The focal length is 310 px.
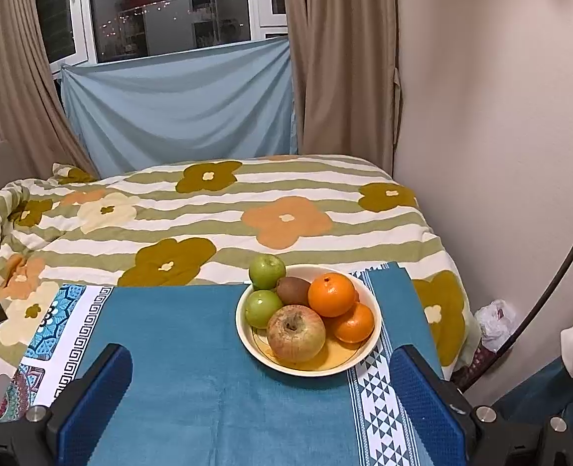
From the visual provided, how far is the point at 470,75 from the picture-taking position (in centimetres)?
79.0

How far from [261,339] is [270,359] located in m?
0.04

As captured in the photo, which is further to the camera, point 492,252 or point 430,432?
point 492,252

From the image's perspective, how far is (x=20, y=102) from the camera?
3.626 feet

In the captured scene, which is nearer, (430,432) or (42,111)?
(430,432)

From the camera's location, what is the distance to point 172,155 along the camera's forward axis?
1607mm

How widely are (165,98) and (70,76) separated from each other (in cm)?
60.4

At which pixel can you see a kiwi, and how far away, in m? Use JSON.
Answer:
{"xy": [292, 290], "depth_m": 0.397}

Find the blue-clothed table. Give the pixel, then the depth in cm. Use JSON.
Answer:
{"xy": [217, 443], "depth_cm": 27.8}

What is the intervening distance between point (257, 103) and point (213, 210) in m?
0.79

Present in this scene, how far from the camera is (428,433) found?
75mm

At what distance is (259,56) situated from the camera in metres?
1.39

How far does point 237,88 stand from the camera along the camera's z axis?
1.47m

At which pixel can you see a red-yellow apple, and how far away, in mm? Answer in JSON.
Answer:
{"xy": [296, 334], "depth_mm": 339}

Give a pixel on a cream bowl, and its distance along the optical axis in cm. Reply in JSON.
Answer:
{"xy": [367, 347], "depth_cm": 35.3}

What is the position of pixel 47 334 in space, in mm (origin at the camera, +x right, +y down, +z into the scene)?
(-408, 165, 383)

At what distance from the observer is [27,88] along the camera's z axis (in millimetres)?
1093

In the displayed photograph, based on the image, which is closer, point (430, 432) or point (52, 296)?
point (430, 432)

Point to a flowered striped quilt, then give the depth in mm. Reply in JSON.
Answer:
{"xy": [208, 219], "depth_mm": 998}

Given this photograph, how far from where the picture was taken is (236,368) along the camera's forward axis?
366 millimetres

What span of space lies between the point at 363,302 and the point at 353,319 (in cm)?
6.8

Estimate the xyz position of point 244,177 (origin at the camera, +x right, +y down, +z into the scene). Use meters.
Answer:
(-0.168, -0.226, 1.221)
